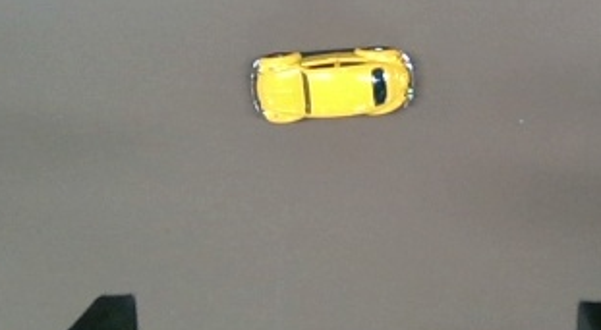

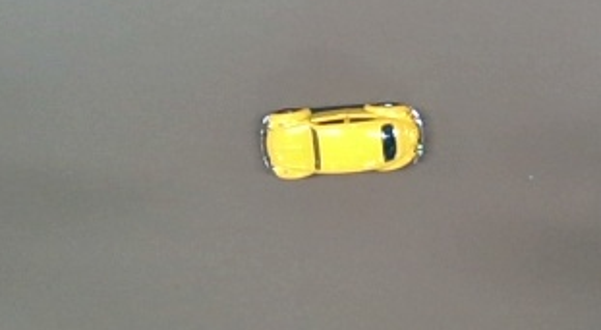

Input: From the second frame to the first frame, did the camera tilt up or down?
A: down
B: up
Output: A
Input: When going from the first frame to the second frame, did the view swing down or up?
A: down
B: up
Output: B
